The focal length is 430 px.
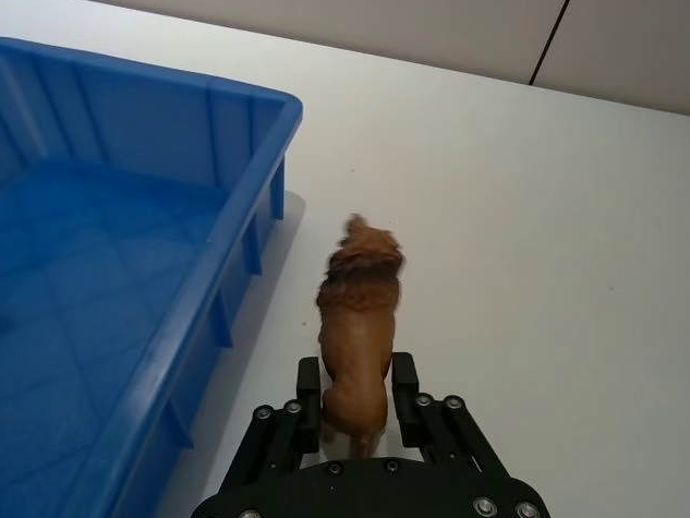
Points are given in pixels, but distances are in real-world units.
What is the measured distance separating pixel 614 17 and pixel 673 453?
16.06 inches

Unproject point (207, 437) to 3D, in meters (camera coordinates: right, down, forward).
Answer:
(-0.057, 0.074, 0.176)

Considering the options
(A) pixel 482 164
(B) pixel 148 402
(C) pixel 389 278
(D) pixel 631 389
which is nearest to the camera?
(B) pixel 148 402

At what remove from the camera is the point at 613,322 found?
24.9cm

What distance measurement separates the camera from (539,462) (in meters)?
0.19

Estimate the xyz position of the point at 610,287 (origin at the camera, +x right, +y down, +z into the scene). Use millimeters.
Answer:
(168, 18, 270)

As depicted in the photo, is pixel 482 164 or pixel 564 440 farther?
pixel 482 164

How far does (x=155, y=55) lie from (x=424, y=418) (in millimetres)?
409

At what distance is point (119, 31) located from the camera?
1.386ft

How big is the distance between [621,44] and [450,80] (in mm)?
174

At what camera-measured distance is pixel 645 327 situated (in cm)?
24.9

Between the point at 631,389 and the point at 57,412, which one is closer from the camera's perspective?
the point at 57,412

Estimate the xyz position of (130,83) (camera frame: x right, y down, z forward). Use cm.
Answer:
(-11.8, -9.6, 23.4)

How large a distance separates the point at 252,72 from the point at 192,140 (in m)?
0.18

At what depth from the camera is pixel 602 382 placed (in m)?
0.22

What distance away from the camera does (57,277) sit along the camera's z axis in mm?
217

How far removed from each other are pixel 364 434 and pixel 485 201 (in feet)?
0.72

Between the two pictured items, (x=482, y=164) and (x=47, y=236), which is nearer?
(x=47, y=236)

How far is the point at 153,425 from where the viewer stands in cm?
11.3

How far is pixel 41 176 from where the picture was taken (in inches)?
10.42

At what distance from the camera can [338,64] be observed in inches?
17.11

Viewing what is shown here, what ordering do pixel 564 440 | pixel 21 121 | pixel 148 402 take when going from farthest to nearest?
pixel 21 121
pixel 564 440
pixel 148 402

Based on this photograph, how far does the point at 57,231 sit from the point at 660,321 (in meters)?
0.35
